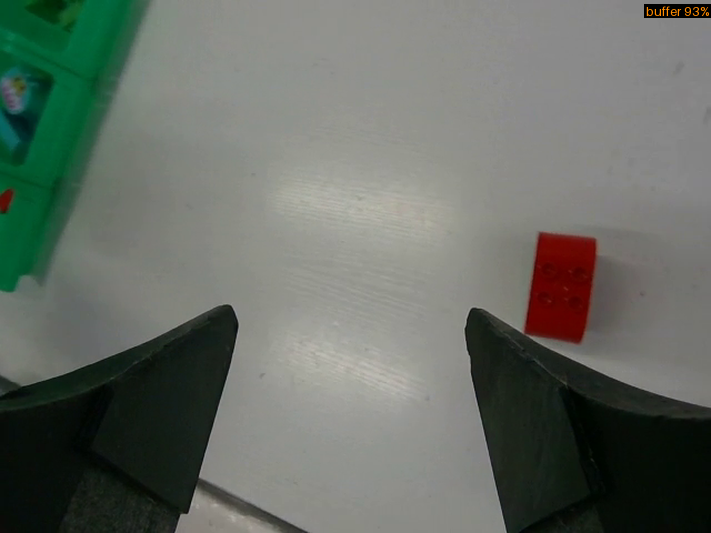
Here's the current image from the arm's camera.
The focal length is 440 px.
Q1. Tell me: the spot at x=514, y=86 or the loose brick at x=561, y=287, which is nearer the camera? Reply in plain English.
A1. The loose brick at x=561, y=287, I think.

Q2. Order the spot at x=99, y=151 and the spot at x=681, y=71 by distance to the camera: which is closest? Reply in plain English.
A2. That would be the spot at x=681, y=71.

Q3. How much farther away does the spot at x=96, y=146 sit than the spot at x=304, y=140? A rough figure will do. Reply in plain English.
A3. Around 9 cm, I think.

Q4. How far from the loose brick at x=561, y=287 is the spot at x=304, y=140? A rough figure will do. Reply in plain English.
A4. They're about 25 cm apart.

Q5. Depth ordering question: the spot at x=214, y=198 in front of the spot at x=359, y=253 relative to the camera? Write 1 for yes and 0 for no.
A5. 0

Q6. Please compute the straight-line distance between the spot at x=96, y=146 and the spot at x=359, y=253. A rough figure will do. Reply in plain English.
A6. ~33 cm

